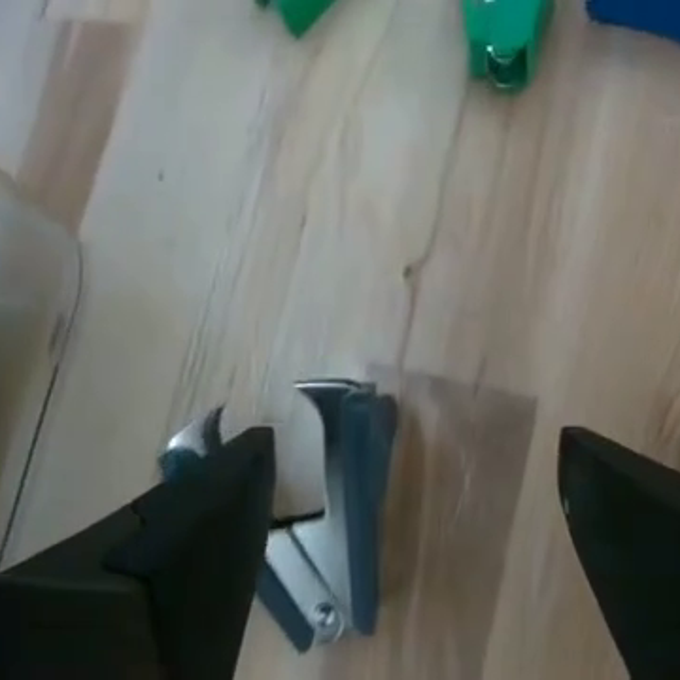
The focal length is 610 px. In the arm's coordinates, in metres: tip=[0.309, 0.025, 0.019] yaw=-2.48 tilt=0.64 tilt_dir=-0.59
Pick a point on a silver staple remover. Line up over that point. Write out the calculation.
Silver staple remover: at (337, 510)
Going straight down, the gripper lands at: (442, 463)
Gap right in the image ≈ -0.019 m
Gap up in the image ≈ -0.010 m
Image right, in the arm's axes = (cos(yaw), sin(yaw)) = (cos(-2.48), sin(-2.48)) = (-0.789, -0.614)
Image up, in the arm's axes = (-sin(yaw), cos(yaw)) = (0.614, -0.789)
Move = gap right × image right + gap up × image up = -0.019 × (-0.789, -0.614) + (-0.010) × (0.614, -0.789) = (0.009, 0.020) m
New position = tip + move = (0.309, 0.025) + (0.009, 0.020) = (0.318, 0.045) m
Distance to move = √(0.009² + 0.020²) = 0.022 m
Lined up to begin with (within 0.02 m)? 0.022 ≥ 0.02, so no
